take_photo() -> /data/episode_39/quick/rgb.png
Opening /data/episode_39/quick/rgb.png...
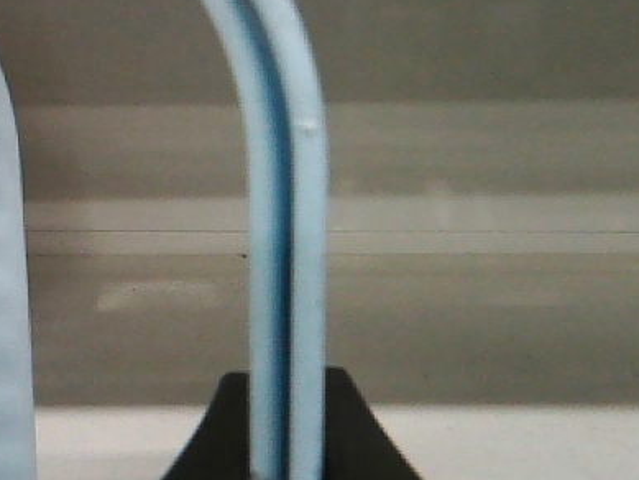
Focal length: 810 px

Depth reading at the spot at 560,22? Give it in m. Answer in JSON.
{"value_m": 0.561}
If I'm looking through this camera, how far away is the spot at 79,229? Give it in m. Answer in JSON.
{"value_m": 0.693}
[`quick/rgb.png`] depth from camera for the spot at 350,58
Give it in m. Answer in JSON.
{"value_m": 0.564}
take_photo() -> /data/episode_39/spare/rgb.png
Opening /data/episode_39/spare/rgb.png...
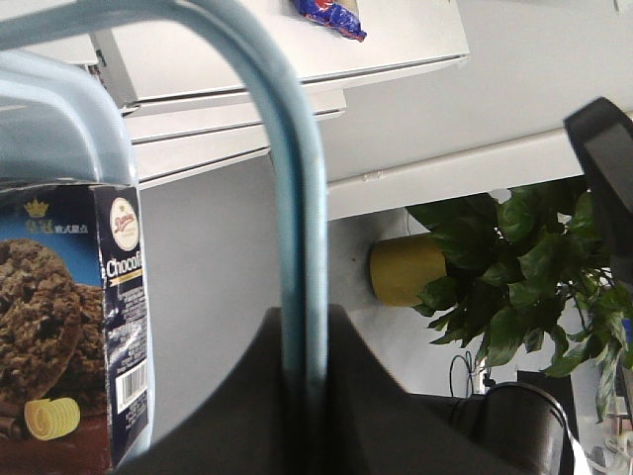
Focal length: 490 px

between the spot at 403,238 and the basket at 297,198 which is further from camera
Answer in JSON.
{"value": "spot at 403,238"}
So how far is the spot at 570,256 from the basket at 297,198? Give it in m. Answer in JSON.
{"value_m": 1.442}
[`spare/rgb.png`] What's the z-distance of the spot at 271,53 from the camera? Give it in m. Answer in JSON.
{"value_m": 0.085}
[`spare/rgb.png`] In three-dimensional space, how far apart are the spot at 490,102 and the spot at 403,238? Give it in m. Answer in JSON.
{"value_m": 0.726}
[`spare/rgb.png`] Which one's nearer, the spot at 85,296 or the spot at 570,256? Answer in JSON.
{"value": "spot at 85,296"}
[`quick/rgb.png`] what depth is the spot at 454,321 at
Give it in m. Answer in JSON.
{"value_m": 0.574}
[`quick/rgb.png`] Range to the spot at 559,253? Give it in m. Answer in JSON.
{"value_m": 0.673}
